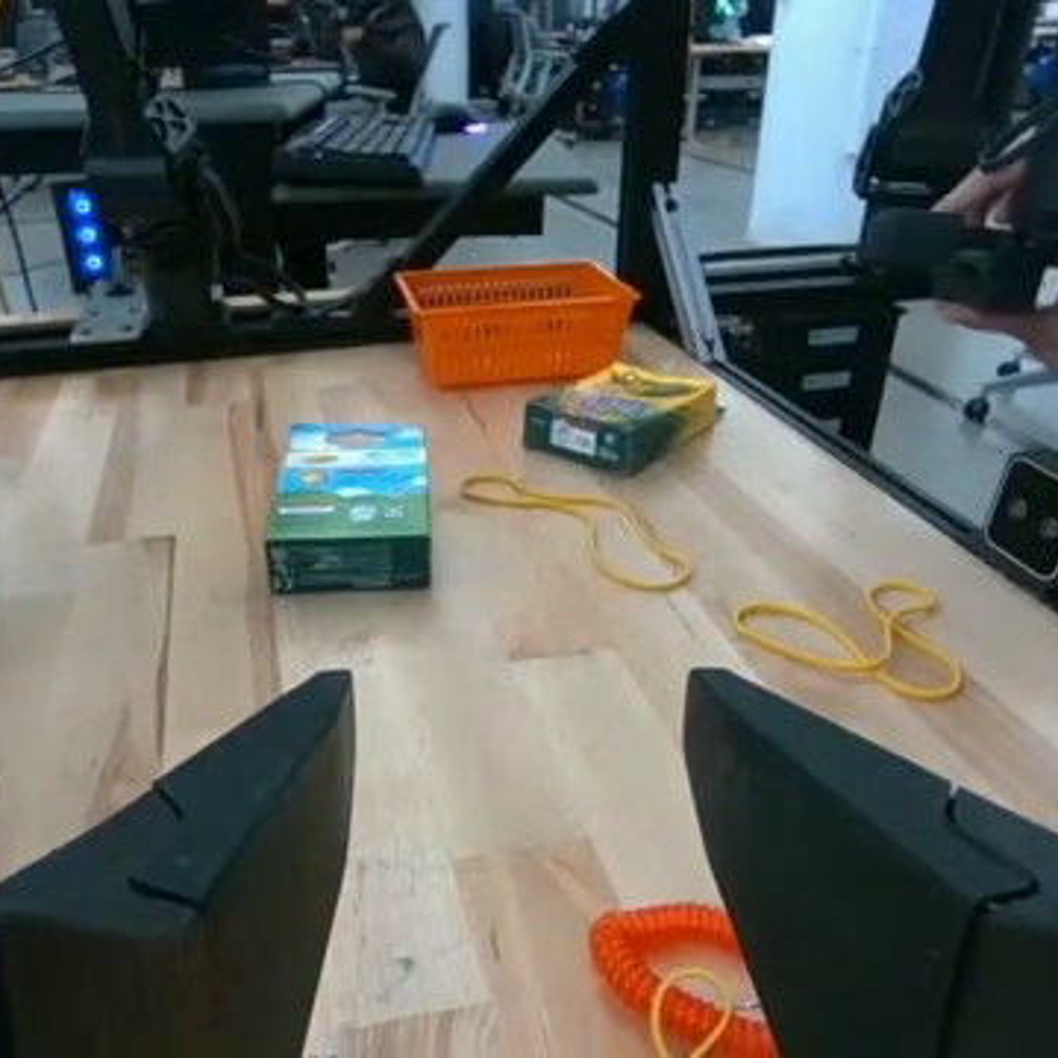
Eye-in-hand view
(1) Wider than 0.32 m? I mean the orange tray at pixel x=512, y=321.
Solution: No.
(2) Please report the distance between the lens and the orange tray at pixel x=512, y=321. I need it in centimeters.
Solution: 63.9
